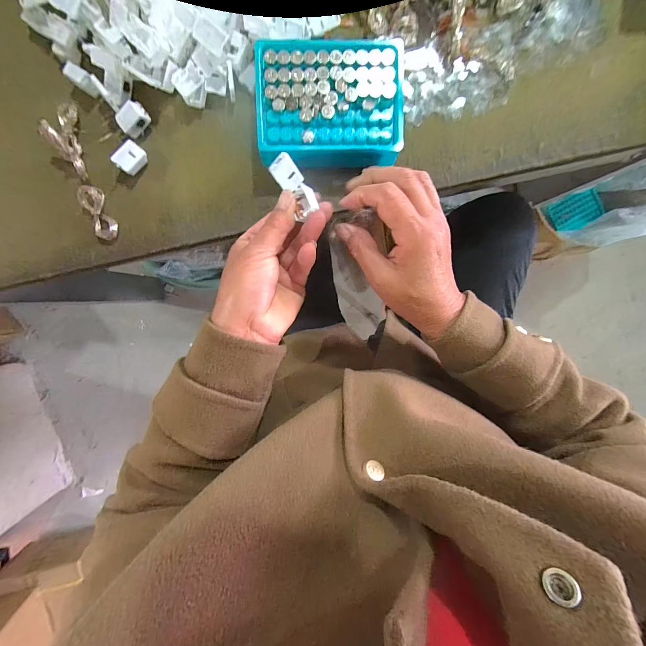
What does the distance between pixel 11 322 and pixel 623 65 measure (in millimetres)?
1454

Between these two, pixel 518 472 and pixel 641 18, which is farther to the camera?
pixel 641 18

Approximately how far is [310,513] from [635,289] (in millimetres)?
1415

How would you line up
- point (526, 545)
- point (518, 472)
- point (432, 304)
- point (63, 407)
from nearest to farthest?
point (526, 545)
point (518, 472)
point (432, 304)
point (63, 407)

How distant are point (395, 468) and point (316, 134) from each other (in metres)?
0.28

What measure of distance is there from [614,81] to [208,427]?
0.51 meters

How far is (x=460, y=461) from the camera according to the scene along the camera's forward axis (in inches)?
7.16

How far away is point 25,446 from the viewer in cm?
86.7

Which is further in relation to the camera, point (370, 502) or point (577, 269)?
point (577, 269)

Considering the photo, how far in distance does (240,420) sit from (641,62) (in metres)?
0.53

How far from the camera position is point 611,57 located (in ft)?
0.98

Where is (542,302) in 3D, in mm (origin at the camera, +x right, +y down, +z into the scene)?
(761, -72, 1030)

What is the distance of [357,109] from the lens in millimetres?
268

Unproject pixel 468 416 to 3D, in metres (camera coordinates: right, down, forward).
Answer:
(0.123, 0.079, 0.250)

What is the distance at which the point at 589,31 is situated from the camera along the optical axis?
296 mm

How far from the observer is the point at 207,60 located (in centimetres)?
27.4

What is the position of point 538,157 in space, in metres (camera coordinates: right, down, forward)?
(0.225, -0.172, 0.309)

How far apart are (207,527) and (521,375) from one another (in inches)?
9.94

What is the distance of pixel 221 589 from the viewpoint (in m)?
0.15

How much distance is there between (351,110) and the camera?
268mm

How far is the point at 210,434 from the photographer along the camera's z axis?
0.24 metres

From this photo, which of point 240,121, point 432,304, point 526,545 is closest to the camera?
point 526,545
